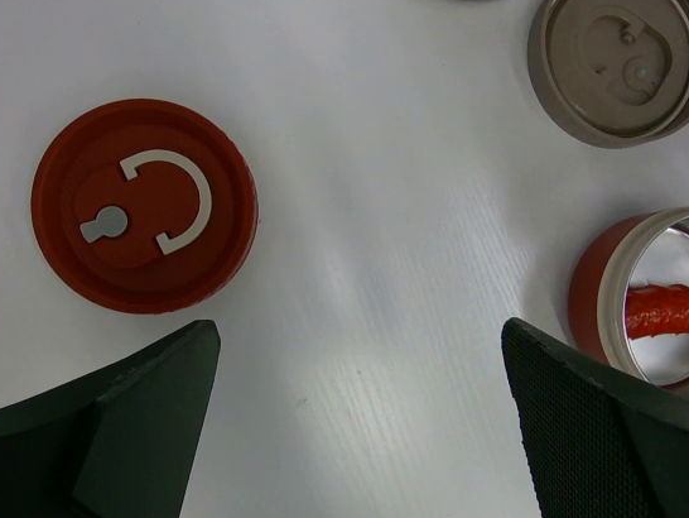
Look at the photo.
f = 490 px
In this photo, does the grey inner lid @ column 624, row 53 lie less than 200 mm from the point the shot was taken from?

no

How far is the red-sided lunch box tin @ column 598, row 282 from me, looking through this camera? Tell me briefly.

Close to 268 mm.

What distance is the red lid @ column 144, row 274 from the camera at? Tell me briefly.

Depth: 265 mm.

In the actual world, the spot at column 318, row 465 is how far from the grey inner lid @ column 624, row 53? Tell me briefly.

Close to 314 mm.

